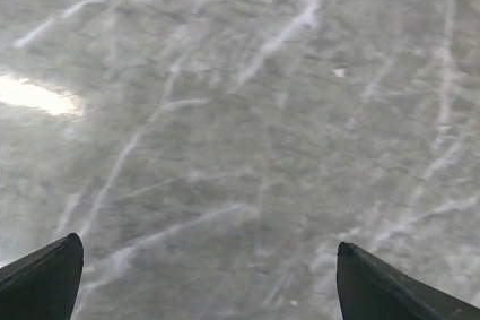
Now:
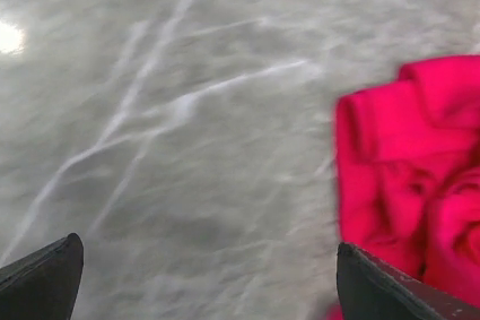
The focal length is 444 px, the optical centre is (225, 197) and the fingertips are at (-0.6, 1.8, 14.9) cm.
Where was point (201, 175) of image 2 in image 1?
[141, 319]
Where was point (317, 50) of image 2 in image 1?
[253, 192]
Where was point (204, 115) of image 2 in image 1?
[140, 266]
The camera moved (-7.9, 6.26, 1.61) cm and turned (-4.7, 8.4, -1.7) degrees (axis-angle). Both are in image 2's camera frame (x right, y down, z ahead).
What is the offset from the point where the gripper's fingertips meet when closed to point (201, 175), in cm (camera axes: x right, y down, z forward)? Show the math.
Match in image 1: (141, 319)
Lens distortion: small
With the camera's turn undone = (141, 319) rotated by (4.7, -8.4, 1.7) degrees = (70, 281)
Disparity in x = 70 - 201 = -131 px
Pixels from centre = 70 - 225 = -155 px
Depth = (focal length * move right - pixels from centre * move ahead) / disparity = (444 * (-7.9) - (-155) * 1.61) / (-131) = (-3507.6 - (-249.55)) / (-131) = -3258.05 / (-131) = 24.9 cm
Right of the camera = (x - centre x) * depth / focal length = (201 - 225) * 24.9 / 444 = -1.3 cm
Down from the camera = (y - centre y) * depth / focal length = (175 - 197) * 24.9 / 444 = -1.2 cm
From the fingertips = (right, down, depth) - fingertips = (-1.3, -1.2, 24.9) - (-0.6, 1.8, 14.9) = (-0.7, -3.0, 10.0) cm
Is that point where the fingertips would close? no
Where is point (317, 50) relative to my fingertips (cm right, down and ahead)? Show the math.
Match in image 1: (253, 192)
Lens distortion: small
With the camera's turn undone = (253, 192) rotated by (4.7, -8.4, 1.7) degrees = (188, 155)
Disparity in x = 188 - 317 = -129 px
Pixels from centre = 188 - 225 = -37 px
Depth = (focal length * move right - pixels from centre * move ahead) / disparity = (444 * (-7.9) - (-37) * 1.61) / (-129) = (-3507.6 - (-59.57)) / (-129) = -3448.03 / (-129) = 26.7 cm
Right of the camera = (x - centre x) * depth / focal length = (317 - 225) * 26.7 / 444 = 5.5 cm
Down from the camera = (y - centre y) * depth / focal length = (50 - 197) * 26.7 / 444 = -8.8 cm
From the fingertips = (right, down, depth) - fingertips = (5.5, -8.8, 26.7) - (-0.6, 1.8, 14.9) = (6.1, -10.6, 11.8) cm
Is that point where the fingertips would close? no
